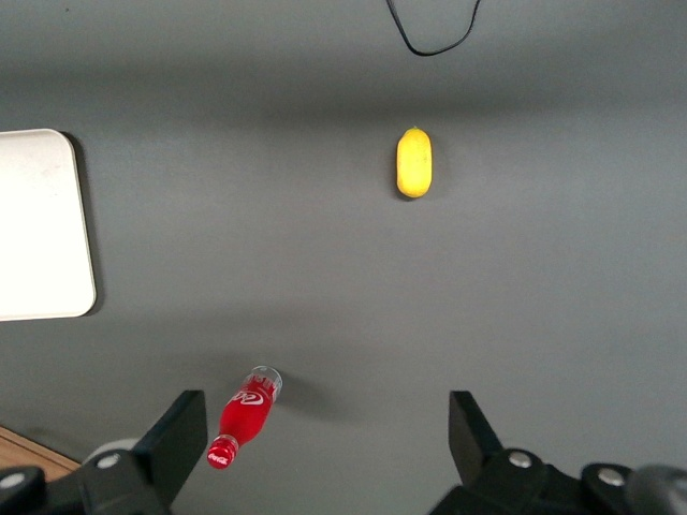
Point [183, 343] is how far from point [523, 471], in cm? 58.5 cm
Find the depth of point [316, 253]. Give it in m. 0.582 m
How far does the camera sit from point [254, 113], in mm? 559 mm
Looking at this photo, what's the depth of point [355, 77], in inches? 21.6 in
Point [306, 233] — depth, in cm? 57.9 cm
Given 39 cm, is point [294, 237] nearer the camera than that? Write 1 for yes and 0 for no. 0
